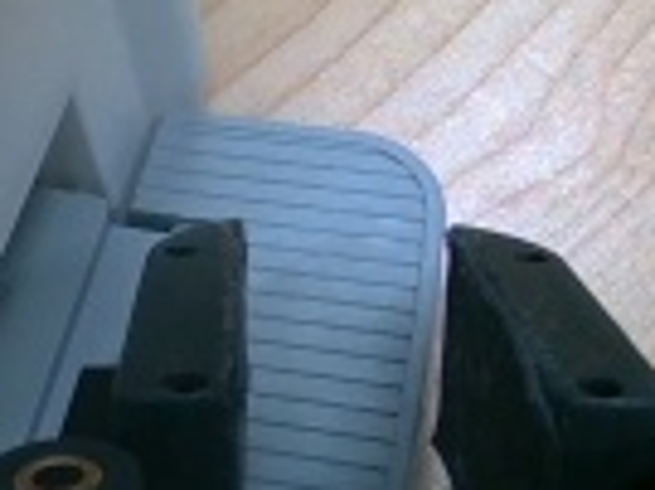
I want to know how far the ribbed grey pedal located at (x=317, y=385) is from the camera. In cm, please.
10.3 centimeters
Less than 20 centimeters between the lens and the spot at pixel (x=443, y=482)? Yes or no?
yes
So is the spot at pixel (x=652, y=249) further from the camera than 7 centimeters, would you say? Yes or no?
yes
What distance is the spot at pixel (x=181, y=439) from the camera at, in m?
0.072 meters
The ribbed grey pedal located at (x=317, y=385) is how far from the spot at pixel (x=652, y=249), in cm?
5.2 centimeters
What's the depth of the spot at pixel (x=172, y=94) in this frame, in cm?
12.7 centimeters
